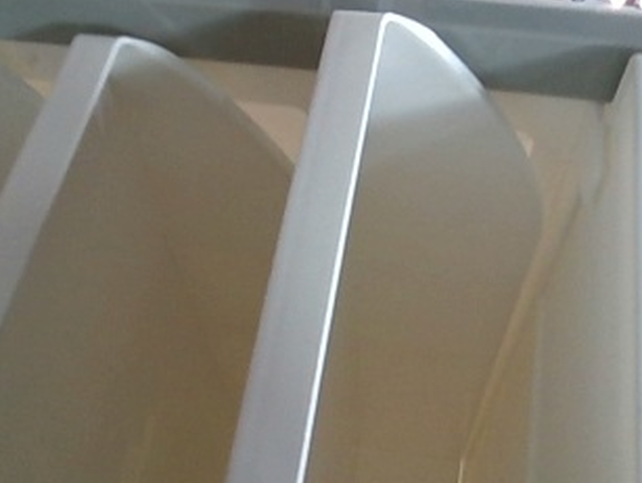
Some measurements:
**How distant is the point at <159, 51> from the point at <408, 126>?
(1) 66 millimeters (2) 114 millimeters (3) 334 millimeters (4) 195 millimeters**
1

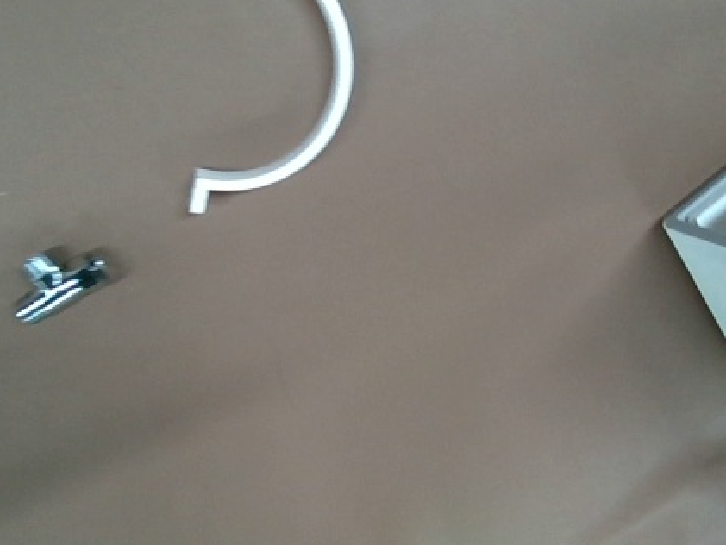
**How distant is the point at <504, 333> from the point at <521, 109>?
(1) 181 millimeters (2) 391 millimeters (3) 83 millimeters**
1

